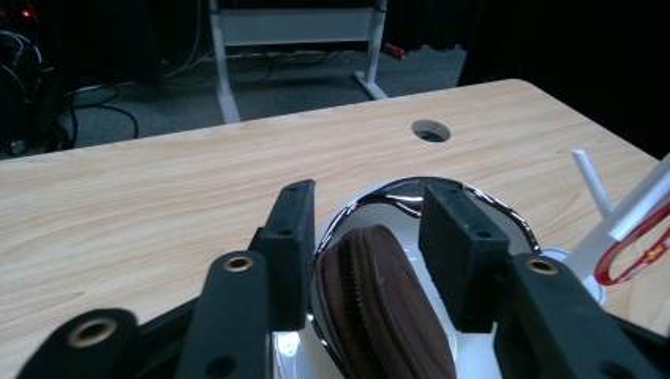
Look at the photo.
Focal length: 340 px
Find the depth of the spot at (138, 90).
Maybe 1.650 meters.
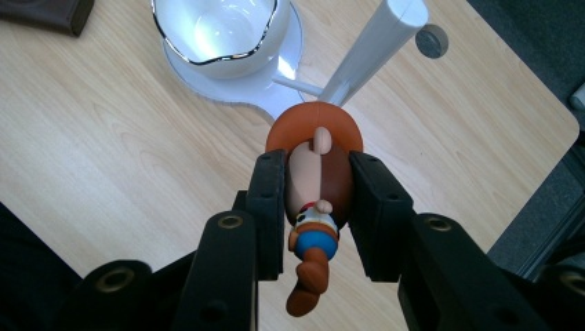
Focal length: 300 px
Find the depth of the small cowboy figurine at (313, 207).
Maybe 0.088 meters.
